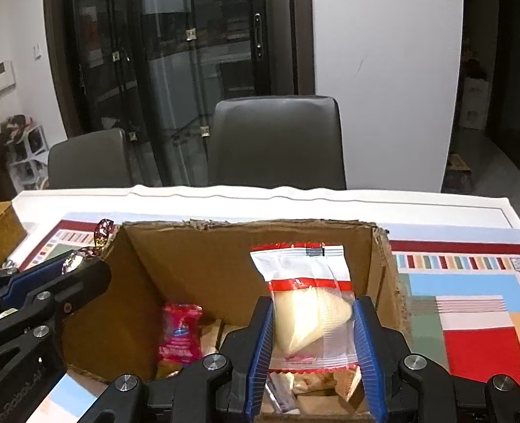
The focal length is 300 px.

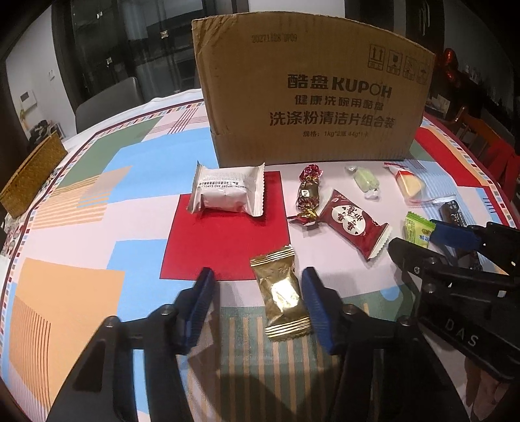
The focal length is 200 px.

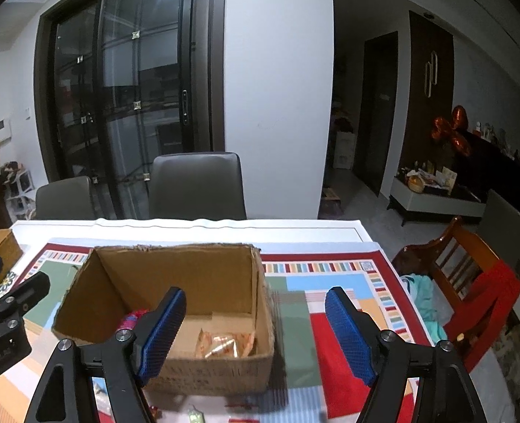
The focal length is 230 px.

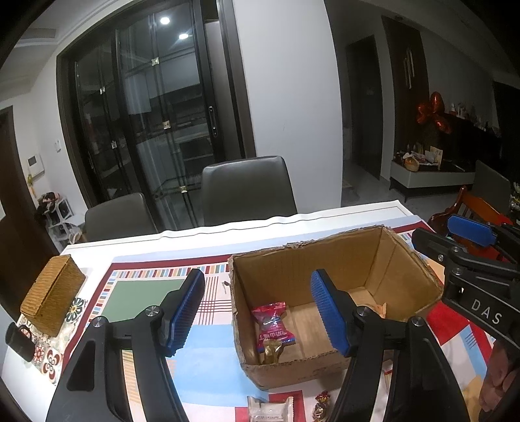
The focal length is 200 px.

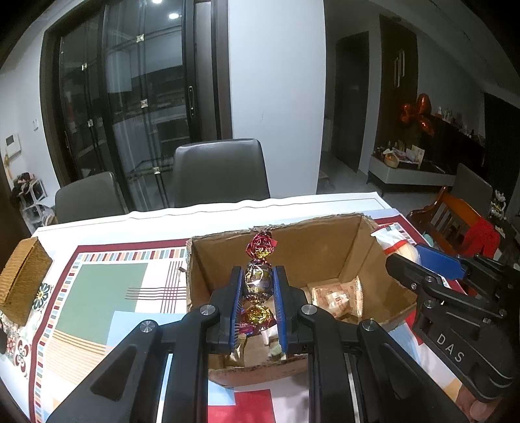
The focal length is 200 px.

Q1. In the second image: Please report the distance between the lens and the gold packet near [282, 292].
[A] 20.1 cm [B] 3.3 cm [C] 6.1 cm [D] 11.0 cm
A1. [D] 11.0 cm

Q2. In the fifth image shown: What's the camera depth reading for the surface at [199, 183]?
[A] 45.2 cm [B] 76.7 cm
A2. [B] 76.7 cm

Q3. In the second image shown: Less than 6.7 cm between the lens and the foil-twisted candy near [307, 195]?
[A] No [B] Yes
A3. [A] No

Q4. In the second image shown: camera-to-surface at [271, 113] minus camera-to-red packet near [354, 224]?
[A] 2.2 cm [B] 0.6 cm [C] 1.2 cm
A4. [A] 2.2 cm

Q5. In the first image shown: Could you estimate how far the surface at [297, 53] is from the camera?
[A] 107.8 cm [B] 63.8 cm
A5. [A] 107.8 cm

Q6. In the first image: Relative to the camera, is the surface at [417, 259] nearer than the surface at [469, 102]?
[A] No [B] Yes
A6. [B] Yes

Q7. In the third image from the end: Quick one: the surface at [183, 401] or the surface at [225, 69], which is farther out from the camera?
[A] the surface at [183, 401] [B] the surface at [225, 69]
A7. [B] the surface at [225, 69]

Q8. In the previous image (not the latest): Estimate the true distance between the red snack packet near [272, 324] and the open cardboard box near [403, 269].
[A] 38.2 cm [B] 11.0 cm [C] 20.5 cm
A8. [C] 20.5 cm

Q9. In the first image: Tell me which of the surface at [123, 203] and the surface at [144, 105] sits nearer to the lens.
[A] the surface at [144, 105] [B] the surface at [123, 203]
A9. [B] the surface at [123, 203]

